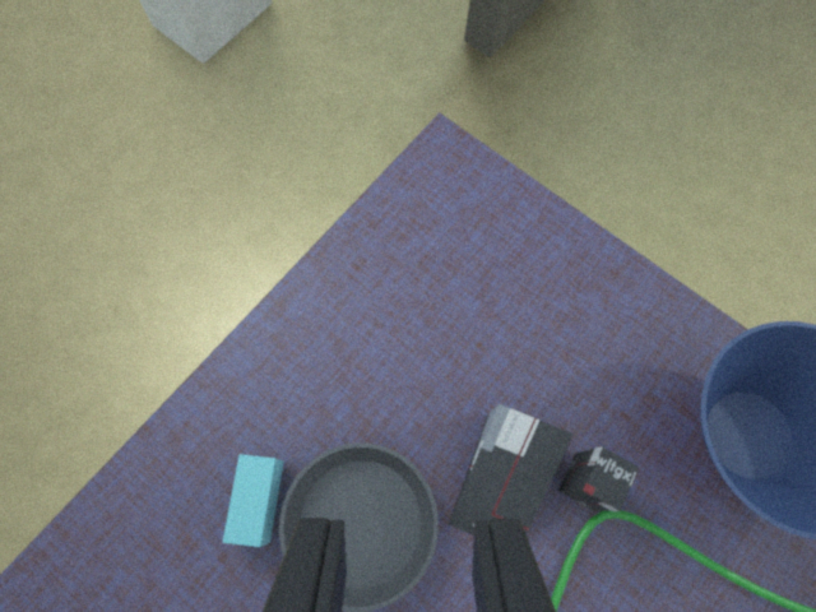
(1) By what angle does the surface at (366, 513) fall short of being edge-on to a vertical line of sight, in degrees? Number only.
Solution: 90
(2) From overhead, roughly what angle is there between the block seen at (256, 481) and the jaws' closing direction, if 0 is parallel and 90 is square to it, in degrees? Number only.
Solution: 84
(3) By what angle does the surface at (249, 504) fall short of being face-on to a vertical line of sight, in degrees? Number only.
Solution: 0
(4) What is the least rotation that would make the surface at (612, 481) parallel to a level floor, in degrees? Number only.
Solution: 0
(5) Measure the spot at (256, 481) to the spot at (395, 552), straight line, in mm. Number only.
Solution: 115
